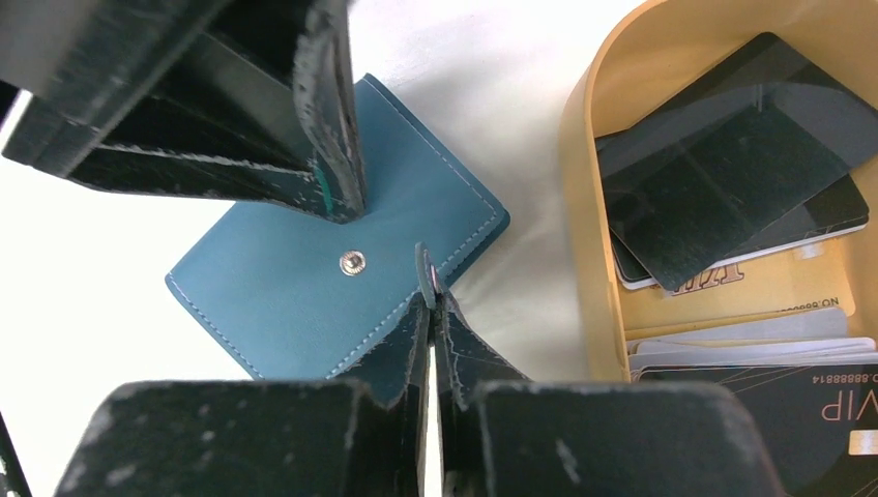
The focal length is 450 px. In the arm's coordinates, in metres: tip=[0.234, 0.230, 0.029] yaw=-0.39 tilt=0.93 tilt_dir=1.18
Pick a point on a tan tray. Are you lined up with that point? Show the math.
Tan tray: at (675, 36)
Where the gripper would land, going straight down: (432, 296)
Error right in the image ~ 0.083 m
Error up in the image ~ 0.088 m
Image right, in the arm's axes = (cos(yaw), sin(yaw)) = (cos(-0.39), sin(-0.39)) = (0.925, -0.380)
Image up, in the arm's axes = (-sin(yaw), cos(yaw)) = (0.380, 0.925)
Move = error right * image right + error up * image up = 0.083 * (0.925, -0.380) + 0.088 * (0.380, 0.925) = (0.110, 0.050) m
Target = tip + move = (0.234, 0.230) + (0.110, 0.050) = (0.344, 0.280) m
Length of the move = sqrt(0.110**2 + 0.050**2) = 0.121 m
Lined up (within 0.02 m)? 0.121 >= 0.02, so no
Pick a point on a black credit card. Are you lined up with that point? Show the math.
Black credit card: at (809, 403)
Where the gripper would land, going straight down: (432, 296)
Error right in the image ~ 0.123 m
Error up in the image ~ -0.034 m
Image right, in the arm's axes = (cos(yaw), sin(yaw)) = (cos(-0.39), sin(-0.39)) = (0.925, -0.380)
Image up, in the arm's axes = (-sin(yaw), cos(yaw)) = (0.380, 0.925)
Move = error right * image right + error up * image up = 0.123 * (0.925, -0.380) + (-0.034) * (0.380, 0.925) = (0.101, -0.078) m
Target = tip + move = (0.234, 0.230) + (0.101, -0.078) = (0.335, 0.152) m
Length of the move = sqrt(0.101**2 + (-0.078)**2) = 0.128 m
Lined up (within 0.02 m)? 0.128 >= 0.02, so no
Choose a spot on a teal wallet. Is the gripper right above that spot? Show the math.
Teal wallet: at (294, 284)
Where the gripper would land, going straight down: (432, 296)
Error right in the image ~ -0.048 m
Error up in the image ~ 0.005 m
Image right, in the arm's axes = (cos(yaw), sin(yaw)) = (cos(-0.39), sin(-0.39)) = (0.925, -0.380)
Image up, in the arm's axes = (-sin(yaw), cos(yaw)) = (0.380, 0.925)
Move = error right * image right + error up * image up = -0.048 * (0.925, -0.380) + 0.005 * (0.380, 0.925) = (-0.043, 0.023) m
Target = tip + move = (0.234, 0.230) + (-0.043, 0.023) = (0.191, 0.253) m
Length of the move = sqrt((-0.043)**2 + 0.023**2) = 0.049 m
Lined up (within 0.02 m)? 0.049 >= 0.02, so no
